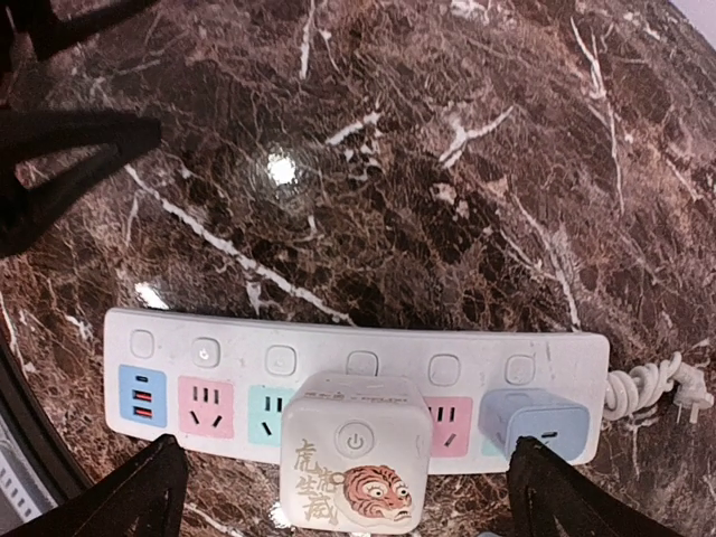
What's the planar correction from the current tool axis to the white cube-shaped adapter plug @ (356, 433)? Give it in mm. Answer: right: 3 mm / down: 21 mm
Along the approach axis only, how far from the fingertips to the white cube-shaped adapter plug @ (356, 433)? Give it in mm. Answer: 29 mm
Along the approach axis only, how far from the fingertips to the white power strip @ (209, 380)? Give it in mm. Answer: 85 mm
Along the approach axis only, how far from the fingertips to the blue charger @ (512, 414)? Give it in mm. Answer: 41 mm
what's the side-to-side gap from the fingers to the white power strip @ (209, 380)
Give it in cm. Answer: left: 7.5 cm
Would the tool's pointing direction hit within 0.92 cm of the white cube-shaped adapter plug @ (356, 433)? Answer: no
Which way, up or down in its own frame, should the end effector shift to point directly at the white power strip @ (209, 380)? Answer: down
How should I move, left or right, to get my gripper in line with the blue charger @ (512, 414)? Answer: right
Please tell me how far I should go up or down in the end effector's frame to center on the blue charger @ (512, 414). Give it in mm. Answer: down: 29 mm
